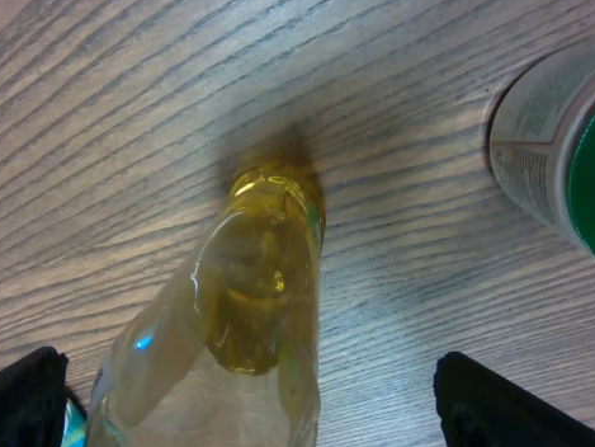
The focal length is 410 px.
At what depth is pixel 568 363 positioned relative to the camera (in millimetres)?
207

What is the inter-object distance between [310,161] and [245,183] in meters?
0.030

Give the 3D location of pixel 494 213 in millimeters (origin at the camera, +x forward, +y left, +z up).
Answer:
(185, -84, 4)

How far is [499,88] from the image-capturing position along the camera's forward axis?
16.8cm

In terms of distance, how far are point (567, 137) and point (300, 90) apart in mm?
96

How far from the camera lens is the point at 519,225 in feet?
0.610

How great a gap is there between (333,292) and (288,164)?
6.6 centimetres

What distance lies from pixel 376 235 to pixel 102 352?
0.165 meters

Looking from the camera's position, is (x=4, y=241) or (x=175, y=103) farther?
(x=4, y=241)

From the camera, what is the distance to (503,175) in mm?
165

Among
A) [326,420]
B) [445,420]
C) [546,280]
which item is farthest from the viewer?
[326,420]

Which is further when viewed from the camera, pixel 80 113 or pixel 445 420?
pixel 80 113

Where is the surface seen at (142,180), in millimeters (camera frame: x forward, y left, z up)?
(189, 73, 20)

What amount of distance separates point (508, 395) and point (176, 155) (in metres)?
0.155

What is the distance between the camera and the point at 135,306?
0.699 ft

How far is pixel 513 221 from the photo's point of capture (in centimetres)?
18.5

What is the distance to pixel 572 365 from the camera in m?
0.207

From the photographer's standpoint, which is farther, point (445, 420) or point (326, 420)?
point (326, 420)

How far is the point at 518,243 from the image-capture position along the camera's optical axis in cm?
18.9

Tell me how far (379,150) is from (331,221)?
3.8 cm

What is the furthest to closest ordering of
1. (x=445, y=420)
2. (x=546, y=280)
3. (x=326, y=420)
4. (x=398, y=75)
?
(x=326, y=420) > (x=546, y=280) > (x=398, y=75) > (x=445, y=420)

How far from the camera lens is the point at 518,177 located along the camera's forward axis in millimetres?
148

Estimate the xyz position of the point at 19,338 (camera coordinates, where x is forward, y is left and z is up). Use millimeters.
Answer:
(226, 162, -67)
